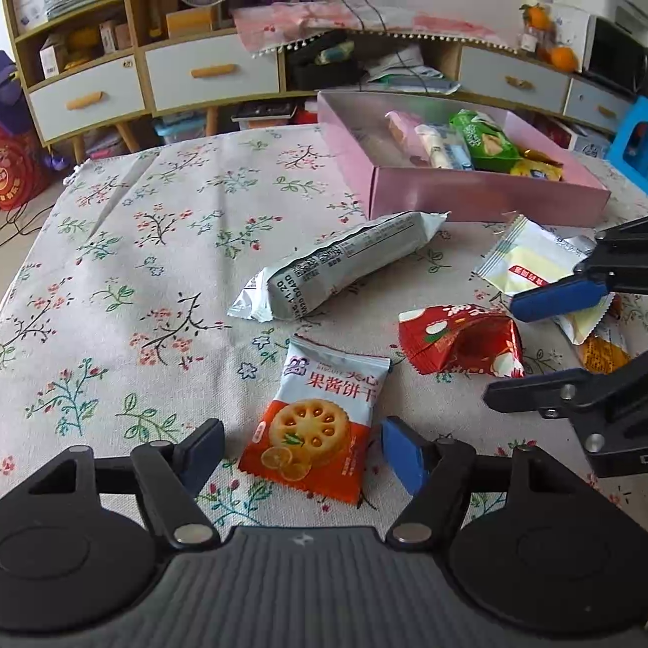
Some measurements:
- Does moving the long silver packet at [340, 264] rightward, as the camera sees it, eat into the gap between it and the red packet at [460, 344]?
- Yes.
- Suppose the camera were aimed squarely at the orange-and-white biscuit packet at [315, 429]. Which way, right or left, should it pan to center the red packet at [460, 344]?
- Right.
